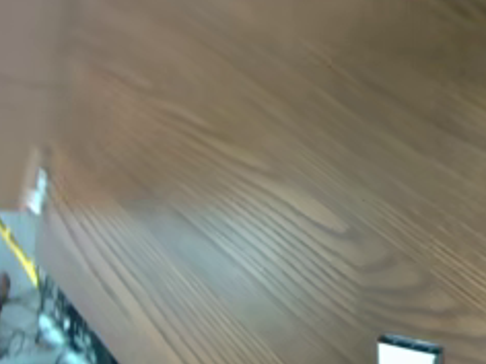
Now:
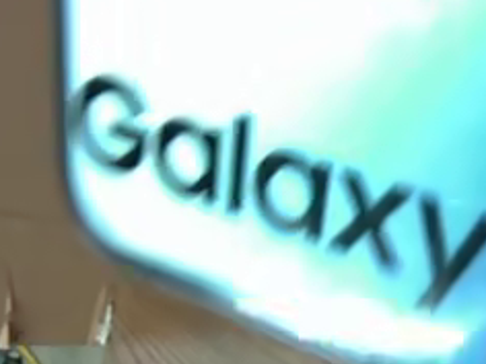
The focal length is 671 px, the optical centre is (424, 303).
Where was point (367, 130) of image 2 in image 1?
out of view
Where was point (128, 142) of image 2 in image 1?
out of view
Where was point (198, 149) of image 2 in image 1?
out of view
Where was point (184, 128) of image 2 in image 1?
out of view
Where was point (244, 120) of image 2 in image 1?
out of view
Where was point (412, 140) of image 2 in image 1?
out of view
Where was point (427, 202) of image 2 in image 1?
out of view
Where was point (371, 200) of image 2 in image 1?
out of view
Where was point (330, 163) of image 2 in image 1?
out of view
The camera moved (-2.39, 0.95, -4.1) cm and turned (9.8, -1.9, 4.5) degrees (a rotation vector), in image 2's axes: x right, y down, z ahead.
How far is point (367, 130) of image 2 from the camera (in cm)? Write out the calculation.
In image 1: out of view, so can't triangulate
Estimated depth ≈ 5.1 cm
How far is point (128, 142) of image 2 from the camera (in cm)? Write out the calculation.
In image 1: out of view, so can't triangulate
Estimated depth ≈ 5.8 cm
